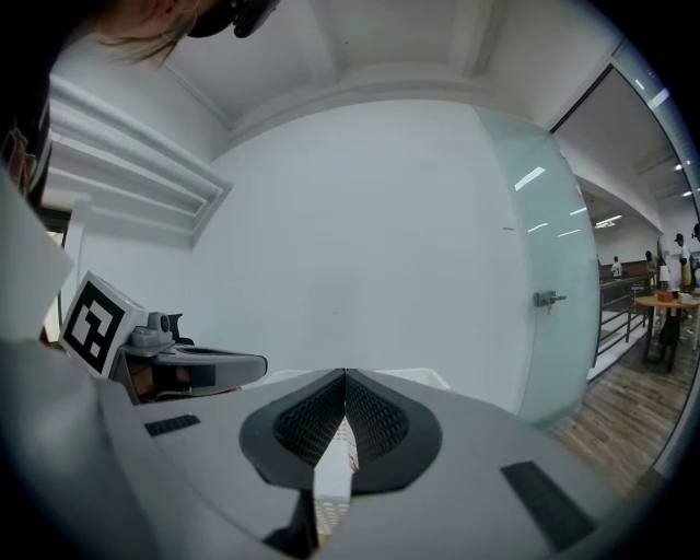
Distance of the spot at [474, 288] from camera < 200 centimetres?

Yep

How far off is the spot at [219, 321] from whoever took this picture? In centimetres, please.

Around 100.5 centimetres

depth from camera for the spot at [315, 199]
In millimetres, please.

Around 883 millimetres

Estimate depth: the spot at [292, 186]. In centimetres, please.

Around 91.5 centimetres

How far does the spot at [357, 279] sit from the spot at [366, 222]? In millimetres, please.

Around 302 millimetres

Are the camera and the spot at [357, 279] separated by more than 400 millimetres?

Yep

